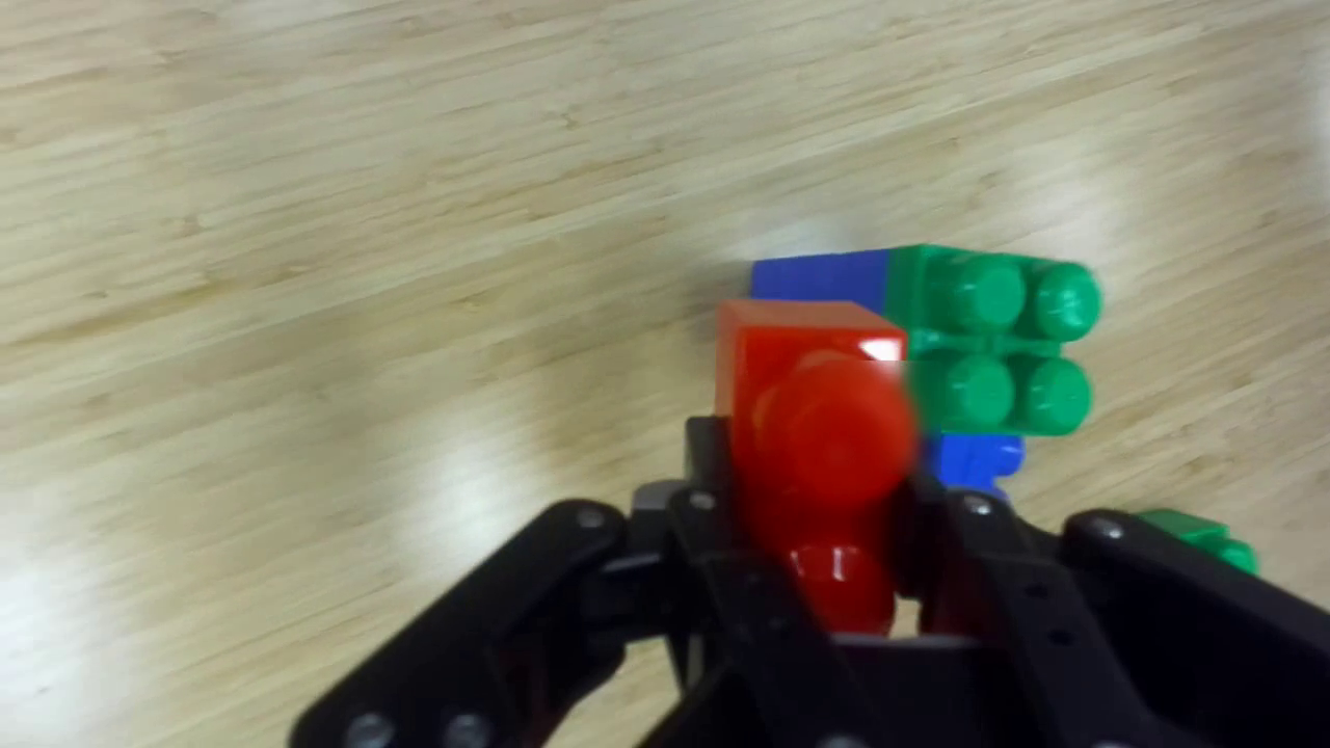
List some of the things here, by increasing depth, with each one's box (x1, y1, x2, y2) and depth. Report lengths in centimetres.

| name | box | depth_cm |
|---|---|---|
| green toy block | [884, 245, 1101, 435] | 24.9 |
| blue toy block | [750, 249, 889, 315] | 28.0 |
| blue toy block | [924, 433, 1025, 499] | 37.0 |

